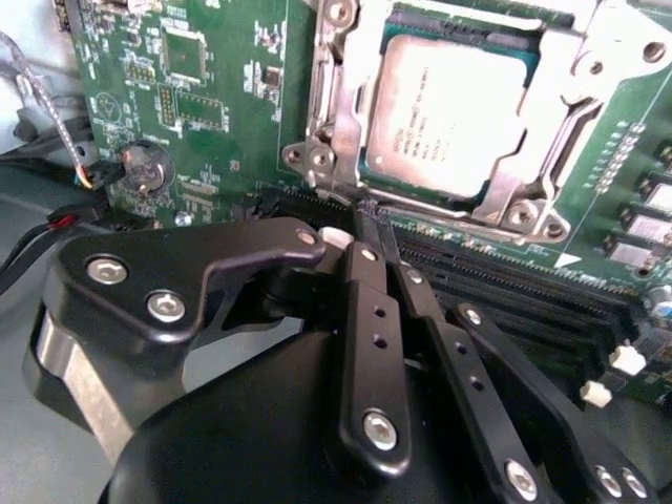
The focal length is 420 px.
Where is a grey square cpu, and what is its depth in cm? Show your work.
Position in the image: (446, 109)
Opposite edges: (377, 102), (522, 136)
Span in pixels = sqrt((522 - 377)^2 + (136 - 102)^2) = 149 px
Real span: about 4.4 cm
Distance = focal length * real span / span in pixels = 420 * 4.4 / 149 = 12.4 cm
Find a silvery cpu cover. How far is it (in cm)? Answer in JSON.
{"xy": [347, 137], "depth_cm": 13.6}
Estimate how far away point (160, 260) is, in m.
0.079
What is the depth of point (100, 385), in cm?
6.5
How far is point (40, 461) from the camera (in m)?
0.123
